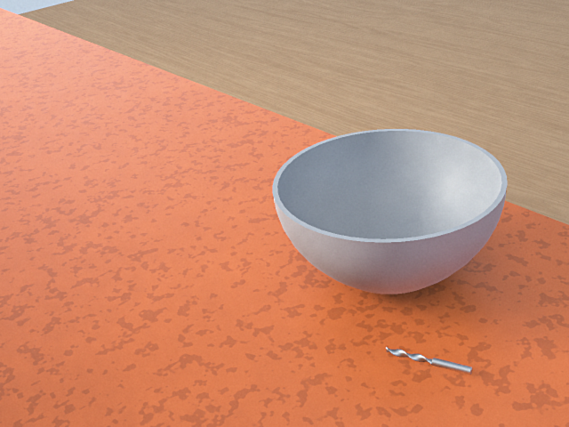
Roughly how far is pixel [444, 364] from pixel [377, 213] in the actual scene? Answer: 176 mm
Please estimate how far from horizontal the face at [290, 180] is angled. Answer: 82°
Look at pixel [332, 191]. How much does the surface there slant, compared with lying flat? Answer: 60°
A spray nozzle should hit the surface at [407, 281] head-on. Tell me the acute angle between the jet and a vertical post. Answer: 59°
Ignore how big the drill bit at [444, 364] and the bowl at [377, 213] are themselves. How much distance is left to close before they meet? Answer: 41 mm
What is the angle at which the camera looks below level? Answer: 31°
